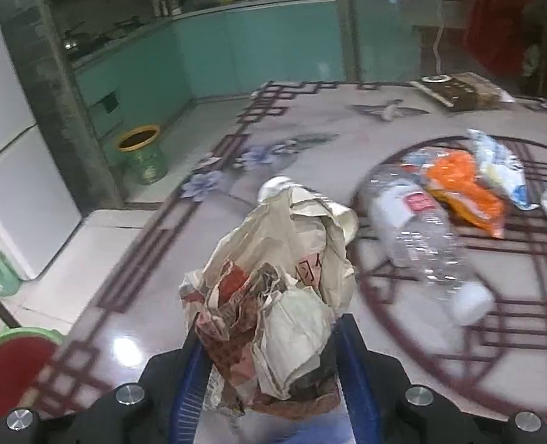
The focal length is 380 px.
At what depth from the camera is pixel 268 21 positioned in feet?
7.790

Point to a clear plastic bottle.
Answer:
(419,243)

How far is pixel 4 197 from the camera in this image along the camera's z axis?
136.0 centimetres

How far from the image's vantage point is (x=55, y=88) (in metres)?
1.495

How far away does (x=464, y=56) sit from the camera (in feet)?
3.197

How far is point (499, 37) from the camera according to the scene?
0.854m

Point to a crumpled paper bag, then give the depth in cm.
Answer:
[279,304], 10.6 cm

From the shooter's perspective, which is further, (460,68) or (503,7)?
(460,68)

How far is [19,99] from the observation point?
1.383 m

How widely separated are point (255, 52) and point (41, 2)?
1639 millimetres

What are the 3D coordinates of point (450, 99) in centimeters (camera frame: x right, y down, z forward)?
(28.9, -20.2, 54.4)

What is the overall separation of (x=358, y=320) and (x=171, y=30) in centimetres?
282.0

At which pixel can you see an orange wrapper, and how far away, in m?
(468,188), 0.337 m

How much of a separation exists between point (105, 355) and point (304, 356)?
0.269 m

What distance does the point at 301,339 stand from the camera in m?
0.101

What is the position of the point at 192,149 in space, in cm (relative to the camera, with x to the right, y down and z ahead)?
(-51.0, -45.9, 229.9)

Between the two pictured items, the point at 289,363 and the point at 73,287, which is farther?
the point at 73,287

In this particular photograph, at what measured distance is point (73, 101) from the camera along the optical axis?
1524 mm

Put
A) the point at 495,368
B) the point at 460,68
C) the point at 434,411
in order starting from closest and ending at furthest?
the point at 434,411
the point at 495,368
the point at 460,68

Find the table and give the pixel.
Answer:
(181,286)

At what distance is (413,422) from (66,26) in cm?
278.1
